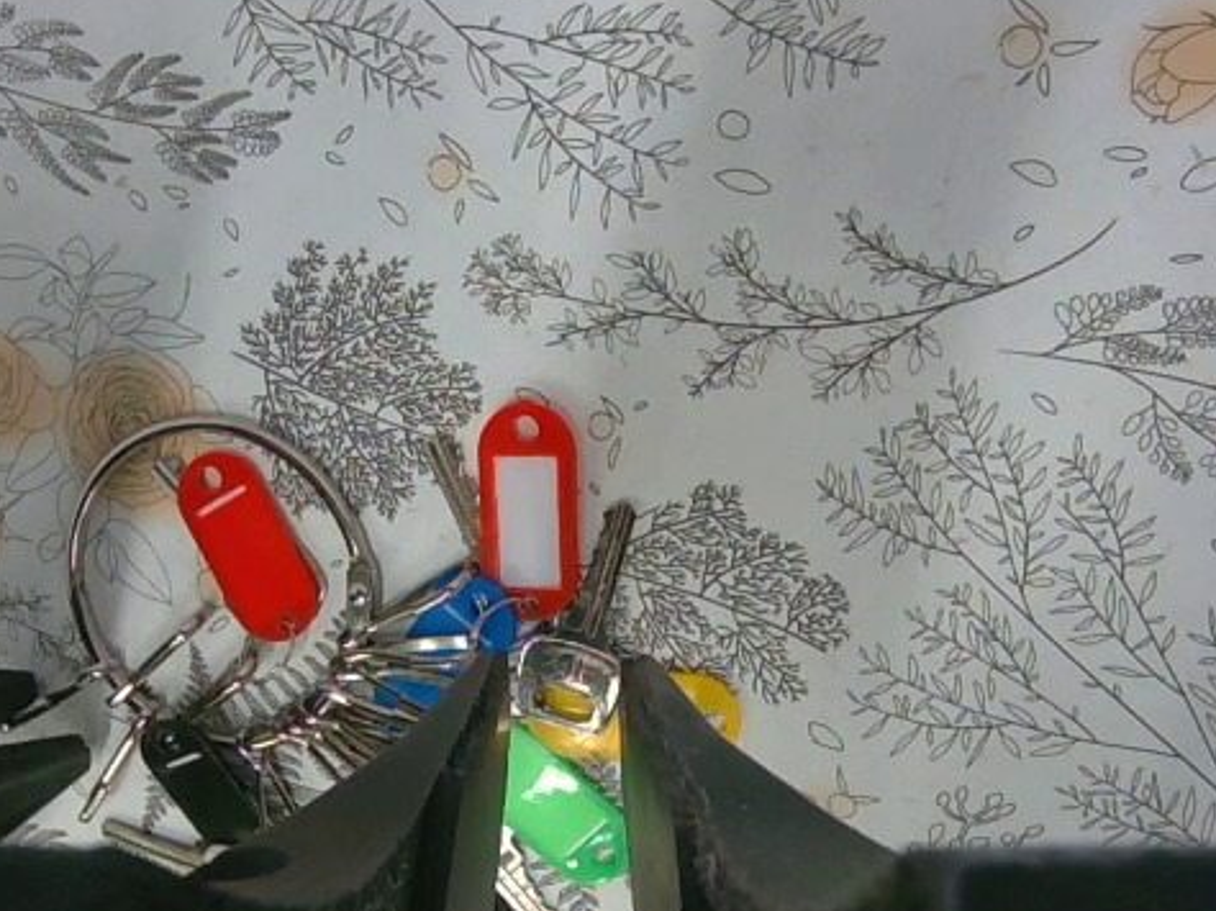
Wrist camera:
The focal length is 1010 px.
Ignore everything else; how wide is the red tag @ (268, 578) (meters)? 0.021 m
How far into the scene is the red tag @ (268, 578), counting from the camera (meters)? 0.240 m
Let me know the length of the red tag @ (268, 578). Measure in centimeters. 4.8 cm
